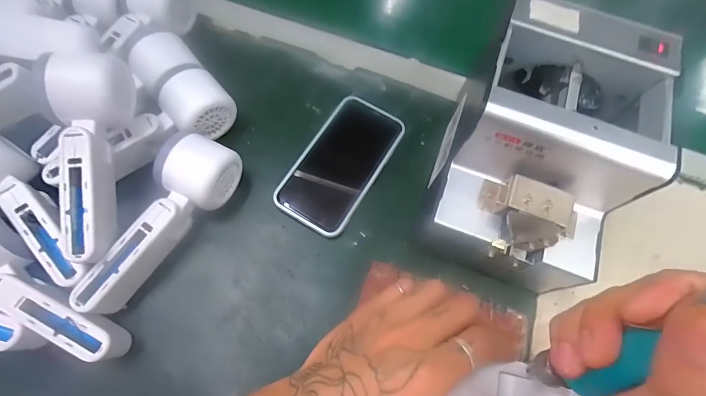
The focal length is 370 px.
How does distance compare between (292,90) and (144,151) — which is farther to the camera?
(292,90)

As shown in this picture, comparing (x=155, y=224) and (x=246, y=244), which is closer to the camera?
(x=155, y=224)

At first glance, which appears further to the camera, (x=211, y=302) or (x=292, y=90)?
(x=292, y=90)

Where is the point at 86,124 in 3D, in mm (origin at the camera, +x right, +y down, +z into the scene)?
(-209, -58, 291)

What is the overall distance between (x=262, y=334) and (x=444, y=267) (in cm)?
17.2

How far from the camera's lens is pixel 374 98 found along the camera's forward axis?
15.79 inches

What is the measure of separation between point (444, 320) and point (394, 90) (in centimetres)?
25.9

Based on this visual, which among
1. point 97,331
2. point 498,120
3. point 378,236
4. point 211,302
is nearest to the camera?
point 498,120

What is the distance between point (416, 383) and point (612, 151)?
18.5cm

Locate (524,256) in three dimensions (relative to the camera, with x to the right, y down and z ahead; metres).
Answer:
(0.128, 0.044, 0.279)

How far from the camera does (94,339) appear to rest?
0.871 ft

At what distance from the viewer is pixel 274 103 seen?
1.319 ft

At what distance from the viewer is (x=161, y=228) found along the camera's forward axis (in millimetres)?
300

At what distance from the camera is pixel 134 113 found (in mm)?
326

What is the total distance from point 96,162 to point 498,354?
325mm

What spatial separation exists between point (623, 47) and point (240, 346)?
370mm

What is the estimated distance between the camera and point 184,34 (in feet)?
1.302

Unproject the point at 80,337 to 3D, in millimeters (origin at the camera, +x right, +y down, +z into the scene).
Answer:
(-197, 101, 267)

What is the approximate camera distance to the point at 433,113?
0.404 m

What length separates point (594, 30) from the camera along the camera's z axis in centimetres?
26.3

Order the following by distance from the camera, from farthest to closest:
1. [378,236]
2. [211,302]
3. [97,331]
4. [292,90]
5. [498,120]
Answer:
[292,90] → [378,236] → [211,302] → [97,331] → [498,120]

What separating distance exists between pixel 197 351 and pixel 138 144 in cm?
18.9

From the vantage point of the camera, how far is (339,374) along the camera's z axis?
0.230 metres
